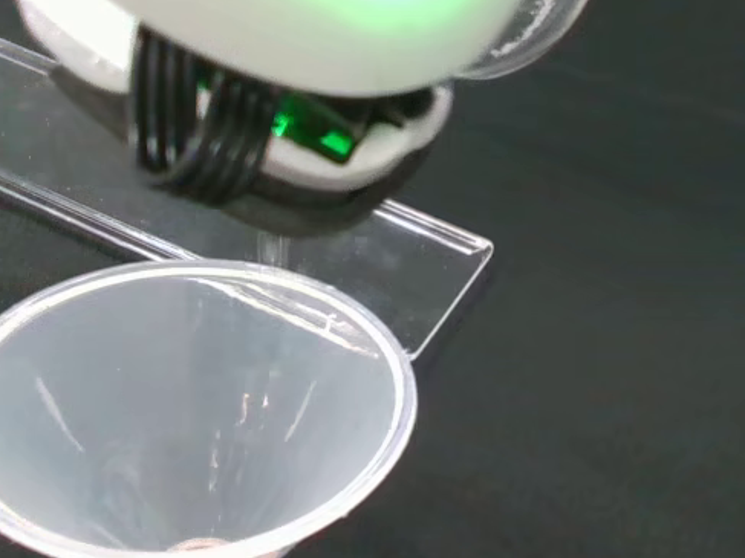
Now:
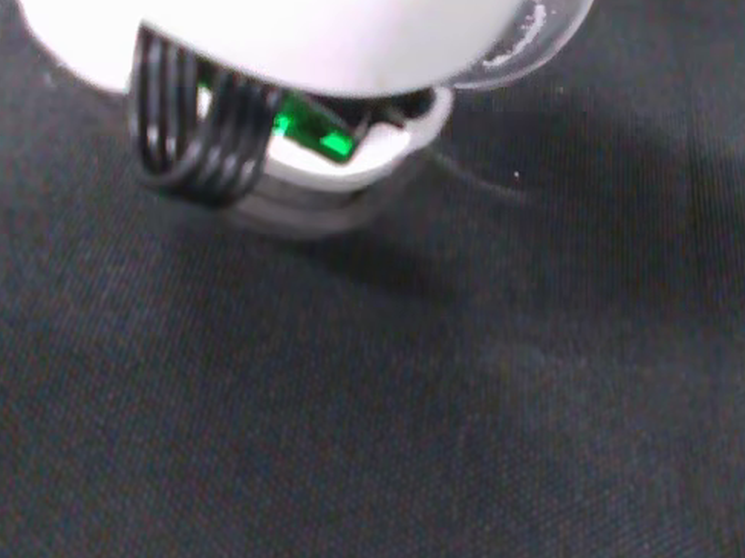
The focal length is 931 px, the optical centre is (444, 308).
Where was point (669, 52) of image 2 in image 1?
out of view
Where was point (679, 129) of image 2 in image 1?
out of view
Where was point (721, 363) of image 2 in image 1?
out of view
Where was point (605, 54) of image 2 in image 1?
out of view
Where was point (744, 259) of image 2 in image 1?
out of view
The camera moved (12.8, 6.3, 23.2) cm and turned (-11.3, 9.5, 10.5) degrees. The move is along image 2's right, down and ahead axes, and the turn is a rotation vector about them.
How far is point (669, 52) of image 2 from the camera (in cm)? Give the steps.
In image 1: out of view, so can't triangulate
Depth by eye ≈ 16.1 cm
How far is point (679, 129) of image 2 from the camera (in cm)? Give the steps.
In image 1: out of view, so can't triangulate
Depth by eye ≈ 14.9 cm
